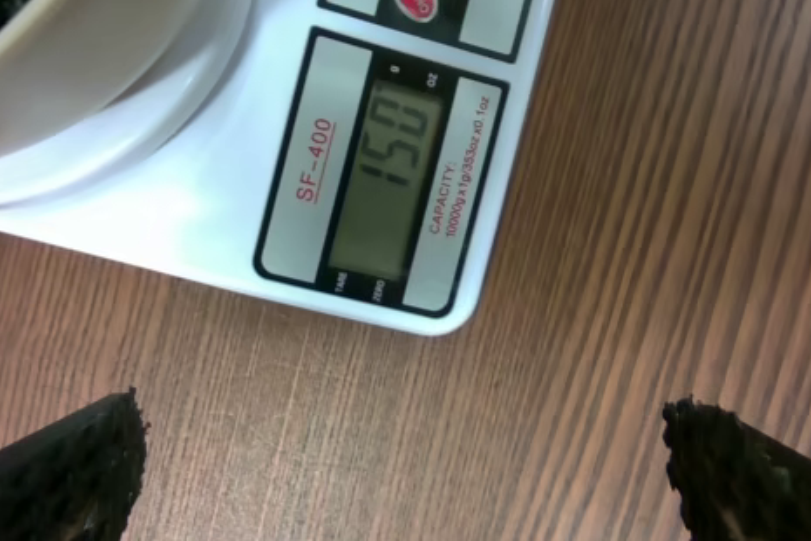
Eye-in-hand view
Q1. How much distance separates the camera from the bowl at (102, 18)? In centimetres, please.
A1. 8.0

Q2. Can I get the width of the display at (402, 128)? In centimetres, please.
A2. 2.0

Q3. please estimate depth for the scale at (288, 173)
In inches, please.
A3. 5.9

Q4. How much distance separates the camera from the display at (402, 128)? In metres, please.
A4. 0.153

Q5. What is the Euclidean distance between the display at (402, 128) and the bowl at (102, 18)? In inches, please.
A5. 3.3

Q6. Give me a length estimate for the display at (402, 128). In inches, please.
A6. 2.0

